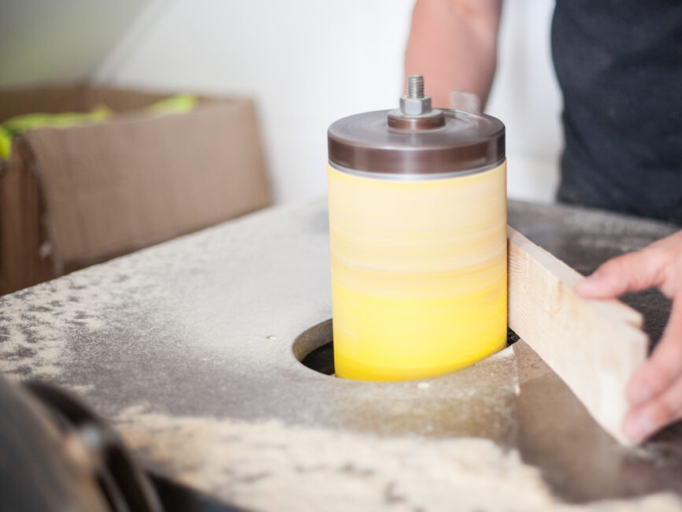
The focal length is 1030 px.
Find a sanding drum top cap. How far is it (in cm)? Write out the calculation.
Pixel: (416, 141)
Edge pixels: (327, 141), (504, 139)
Size in the image = √((504 − 327)² + (141 − 139)²) = 177 px
Actual size ≈ 10.9 cm
Depth = focal length × actual size / size in the image = 1030 × 10.9 / 177 = 63.4 cm
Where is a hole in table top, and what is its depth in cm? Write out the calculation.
Pixel: (323, 346)
Edge pixels: (291, 350), (518, 337)
Size in the image = √((518 − 291)² + (350 − 337)²) = 227 px
Actual size ≈ 17.0 cm
Depth = focal length × actual size / size in the image = 1030 × 17.0 / 227 = 77.1 cm
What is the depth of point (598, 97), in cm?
101.8
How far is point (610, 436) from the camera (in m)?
0.597
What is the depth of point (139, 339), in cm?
72.1
